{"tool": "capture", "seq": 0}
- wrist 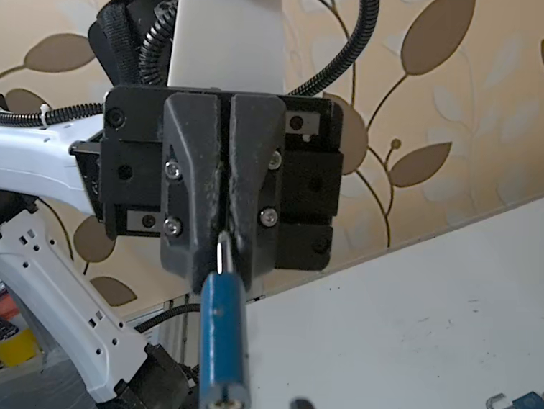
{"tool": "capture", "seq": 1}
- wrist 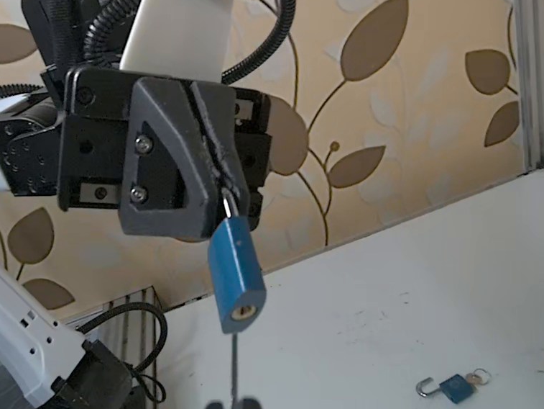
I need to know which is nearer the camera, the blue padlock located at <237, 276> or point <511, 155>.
blue padlock located at <237, 276>

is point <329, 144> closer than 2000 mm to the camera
Yes.

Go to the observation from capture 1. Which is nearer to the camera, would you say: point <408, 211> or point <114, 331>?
point <114, 331>

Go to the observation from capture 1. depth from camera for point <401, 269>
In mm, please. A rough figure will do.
744

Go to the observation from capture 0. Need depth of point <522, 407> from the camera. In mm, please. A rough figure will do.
531

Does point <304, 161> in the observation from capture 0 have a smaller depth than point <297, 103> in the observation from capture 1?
Yes.

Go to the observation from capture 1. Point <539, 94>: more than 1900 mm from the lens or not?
No.

